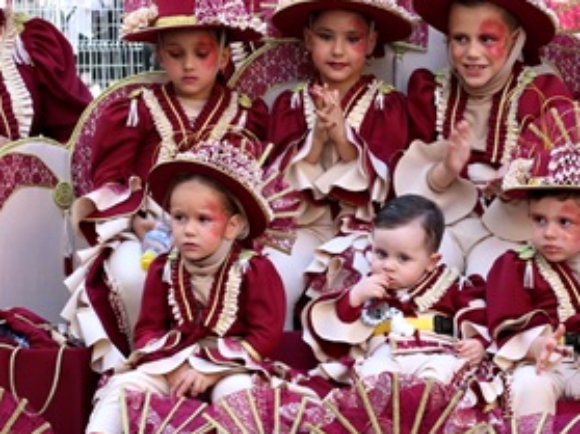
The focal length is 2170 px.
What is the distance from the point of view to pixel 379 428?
5.29 m

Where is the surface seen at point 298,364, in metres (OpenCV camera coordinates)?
(0.02, 0.42, 6.25)

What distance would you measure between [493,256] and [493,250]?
29 mm

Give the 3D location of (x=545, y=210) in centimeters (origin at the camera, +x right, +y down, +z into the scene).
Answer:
(70, -2, 594)

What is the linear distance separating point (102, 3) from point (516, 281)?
1342 centimetres

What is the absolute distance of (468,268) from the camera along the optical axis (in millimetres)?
6426

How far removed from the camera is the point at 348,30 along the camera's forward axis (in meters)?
6.61

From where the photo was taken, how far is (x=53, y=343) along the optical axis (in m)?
6.14

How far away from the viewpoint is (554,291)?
5.93 meters

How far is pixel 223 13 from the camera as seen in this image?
6.45 m

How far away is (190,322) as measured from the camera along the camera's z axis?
5938 mm

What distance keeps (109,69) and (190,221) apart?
507 inches

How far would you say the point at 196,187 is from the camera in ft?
19.3

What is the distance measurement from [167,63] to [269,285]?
93 cm

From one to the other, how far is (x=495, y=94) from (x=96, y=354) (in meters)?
1.47

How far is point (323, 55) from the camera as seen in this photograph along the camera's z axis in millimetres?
6602

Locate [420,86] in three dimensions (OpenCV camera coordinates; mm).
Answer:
(404, -403, 6669)

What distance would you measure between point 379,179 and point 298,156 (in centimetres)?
25
